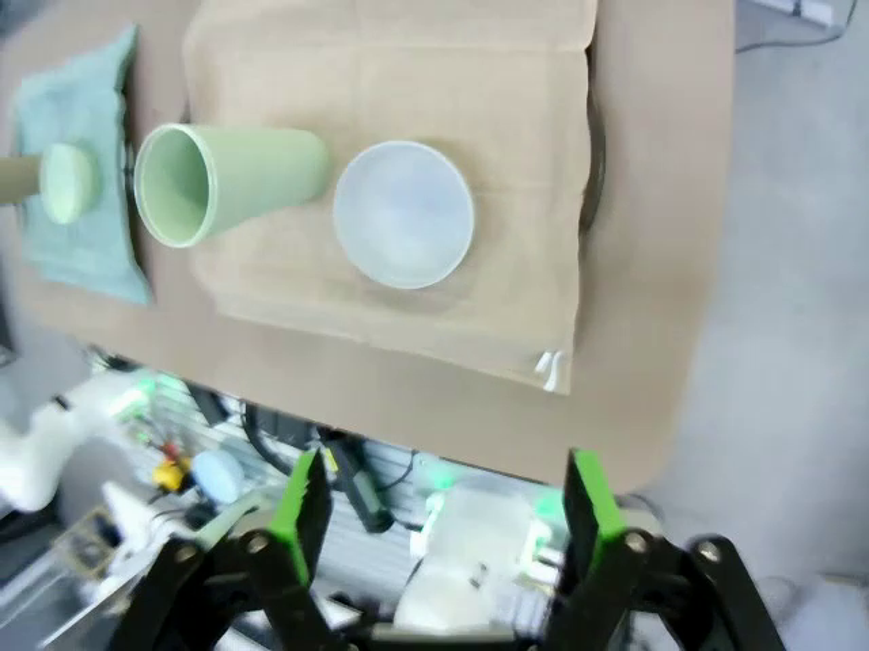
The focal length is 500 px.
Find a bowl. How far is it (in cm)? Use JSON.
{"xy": [402, 213], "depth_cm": 39.1}
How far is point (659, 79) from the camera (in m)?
0.31
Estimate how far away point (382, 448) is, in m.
0.74
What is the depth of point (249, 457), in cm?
87.0
